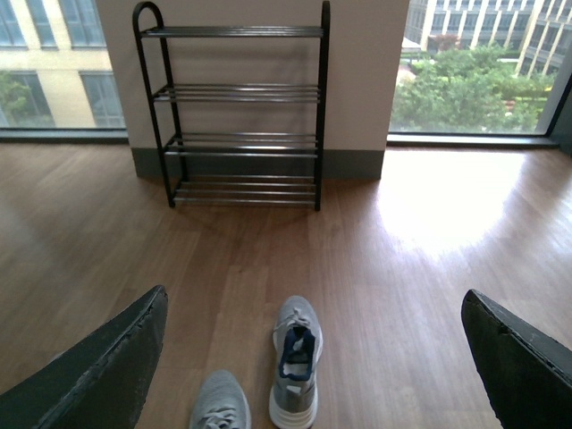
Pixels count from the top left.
**Question:** Work out how far point (182, 233) is from point (395, 258). (Unit: millimetres)
**Answer:** 583 mm

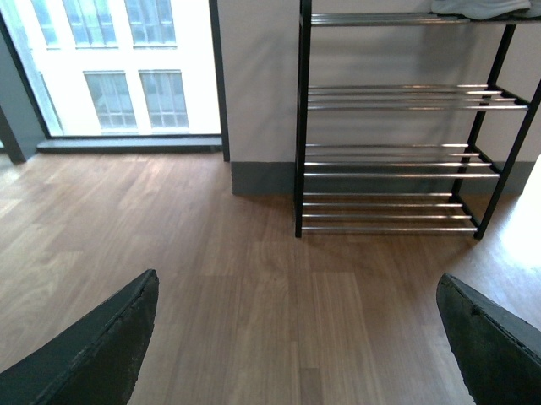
**Question:** Work out how far point (208, 289) is from point (254, 239). (Unit: millimetres)
**Answer:** 208 mm

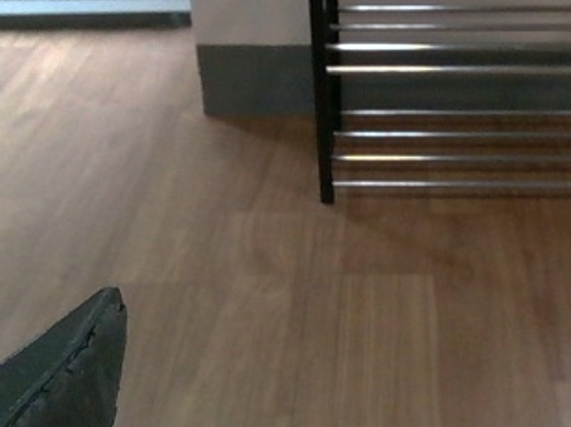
**Question:** Work out how far point (166, 420) is from point (102, 276). (Unit: millimetres)
**Answer:** 229 mm

